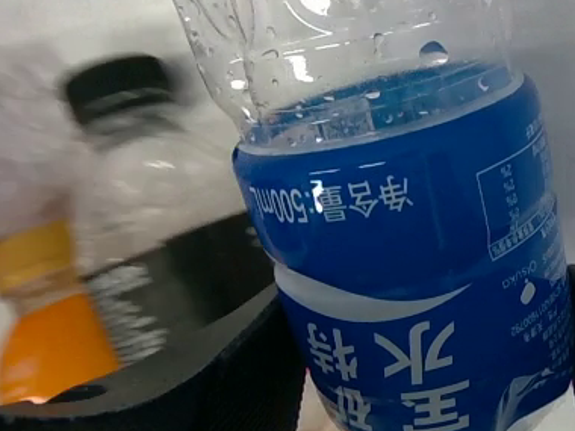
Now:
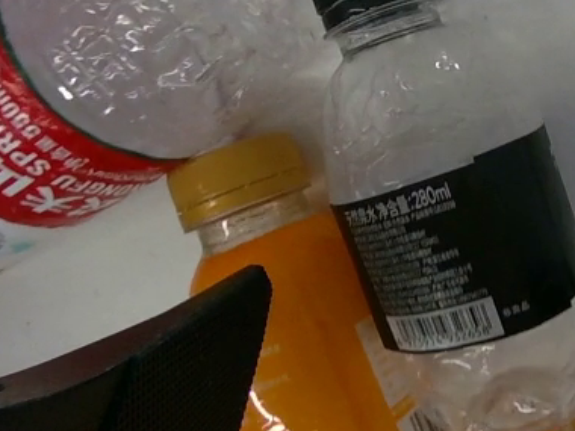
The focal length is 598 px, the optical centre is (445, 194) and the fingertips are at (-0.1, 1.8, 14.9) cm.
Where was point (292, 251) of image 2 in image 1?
[70, 316]
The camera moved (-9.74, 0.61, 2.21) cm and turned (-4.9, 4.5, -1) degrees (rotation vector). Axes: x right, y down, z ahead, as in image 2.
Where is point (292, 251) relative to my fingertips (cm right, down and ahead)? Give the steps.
Match in image 1: (70, 316)
Lens distortion: small
With the camera's turn undone = (70, 316) rotated by (4.9, -4.5, 1) degrees = (5, 261)
Shift in x = 5 − 292 = -287 px
Pixels from centre = 5 − 445 = -440 px
Depth = (focal length × move right − pixels from centre × move ahead) ÷ shift = (598 × (-9.74) − (-440) × 2.21) ÷ (-287) = (-5824.52 − (-972.4)) ÷ (-287) = -4852.12 ÷ (-287) = 16.9 cm
Right of the camera = (x − centre x) × depth ÷ focal length = (292 − 445) × 16.9 ÷ 598 = -4.3 cm
Down from the camera = (y − centre y) × depth ÷ focal length = (251 − 194) × 16.9 ÷ 598 = 1.6 cm
Offset = (right, down, depth) − fingertips = (-4.3, 1.6, 16.9) − (-0.1, 1.8, 14.9) = (-4.2, -0.2, 2.0) cm
Between the fingers? maybe
